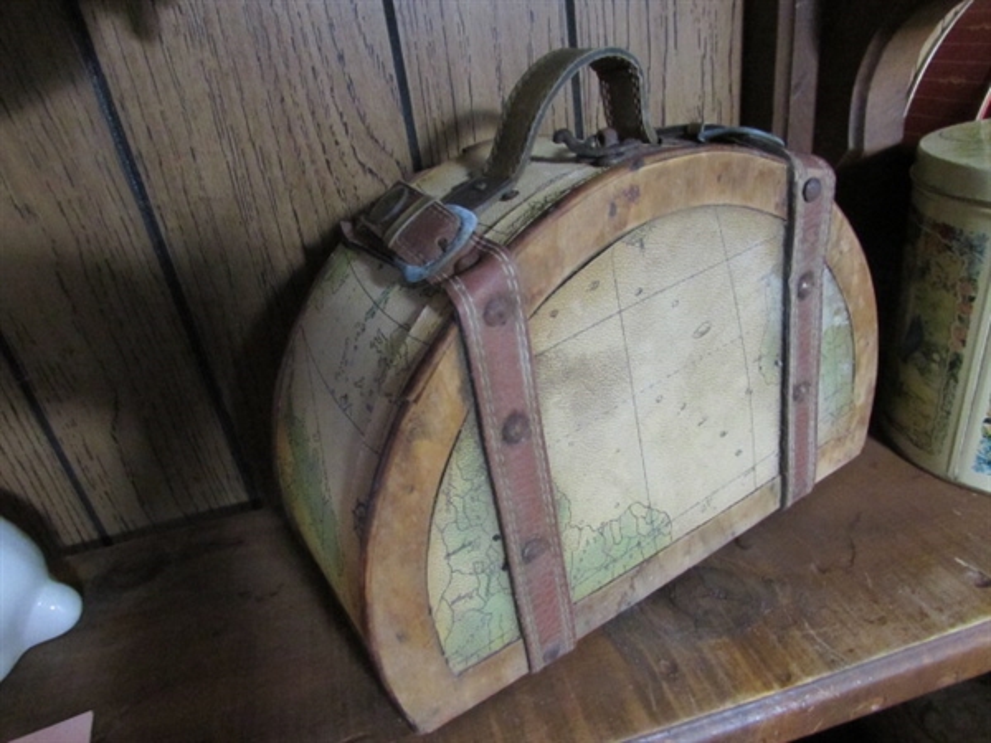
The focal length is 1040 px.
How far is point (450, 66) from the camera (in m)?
0.53
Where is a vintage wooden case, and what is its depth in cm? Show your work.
Pixel: (603, 385)
Edges: (321, 568), (836, 212)
Apparent span = sqrt((836 - 321)**2 + (568 - 212)**2) = 626 px
Physical span ~ 28.2 cm
Depth = focal length * physical span / apparent span = 1040 * 28.2 / 626 = 46.8 cm
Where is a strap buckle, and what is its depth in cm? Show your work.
Pixel: (413, 233)
Edges: (342, 223), (471, 243)
Apparent span = sqrt((471 - 342)**2 + (243 - 223)**2) = 131 px
Physical span ~ 5.5 cm
Depth = focal length * physical span / apparent span = 1040 * 5.5 / 131 = 43.7 cm
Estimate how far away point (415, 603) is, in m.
0.45
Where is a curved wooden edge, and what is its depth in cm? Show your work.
Pixel: (450, 410)
Edges: (385, 682), (687, 152)
Apparent span = sqrt((687 - 385)**2 + (682 - 152)**2) = 610 px
Physical span ~ 25.7 cm
Depth = focal length * physical span / apparent span = 1040 * 25.7 / 610 = 43.8 cm
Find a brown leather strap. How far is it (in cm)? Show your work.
Pixel: (494, 388)
Edges: (418, 190), (570, 646)
Apparent span = sqrt((570 - 418)**2 + (646 - 190)**2) = 481 px
Physical span ~ 20.2 cm
Depth = focal length * physical span / apparent span = 1040 * 20.2 / 481 = 43.7 cm
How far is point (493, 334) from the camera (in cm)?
41.9
